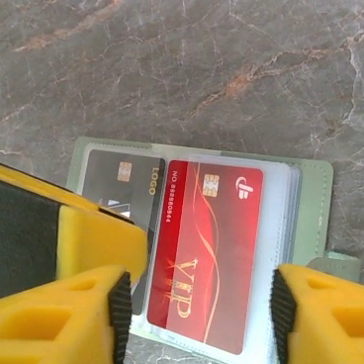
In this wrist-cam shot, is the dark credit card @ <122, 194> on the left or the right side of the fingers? Left.
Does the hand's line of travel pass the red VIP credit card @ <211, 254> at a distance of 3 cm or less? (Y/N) N.
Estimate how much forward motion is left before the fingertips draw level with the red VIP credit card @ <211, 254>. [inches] About 3.0 in.
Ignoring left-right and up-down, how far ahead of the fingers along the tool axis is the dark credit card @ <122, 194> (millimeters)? About 118 mm.
